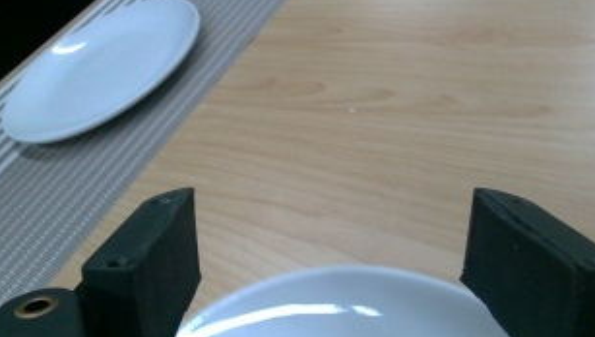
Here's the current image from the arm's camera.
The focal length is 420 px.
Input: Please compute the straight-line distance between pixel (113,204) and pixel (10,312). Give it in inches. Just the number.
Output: 9.1
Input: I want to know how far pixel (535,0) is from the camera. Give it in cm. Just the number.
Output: 26.9
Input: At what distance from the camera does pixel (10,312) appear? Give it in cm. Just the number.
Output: 6.3
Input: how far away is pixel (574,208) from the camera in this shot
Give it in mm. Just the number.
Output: 177
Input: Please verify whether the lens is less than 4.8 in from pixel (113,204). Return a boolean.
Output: False
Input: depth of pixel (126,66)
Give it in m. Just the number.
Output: 0.399
